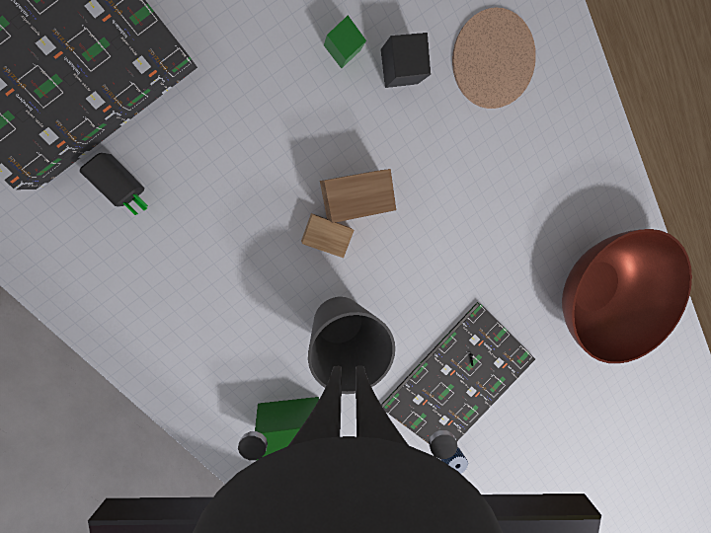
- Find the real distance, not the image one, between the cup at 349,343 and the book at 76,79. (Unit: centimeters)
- They're about 37.2 cm apart.
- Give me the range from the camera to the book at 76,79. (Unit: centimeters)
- 30.2 cm from the camera.
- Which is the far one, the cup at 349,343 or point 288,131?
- That would be the cup at 349,343.
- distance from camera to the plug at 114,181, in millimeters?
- The plug at 114,181 sits about 332 mm away.
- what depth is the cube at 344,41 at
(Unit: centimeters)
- 34.3 cm from the camera.
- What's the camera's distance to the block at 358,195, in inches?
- It's about 14.2 in away.
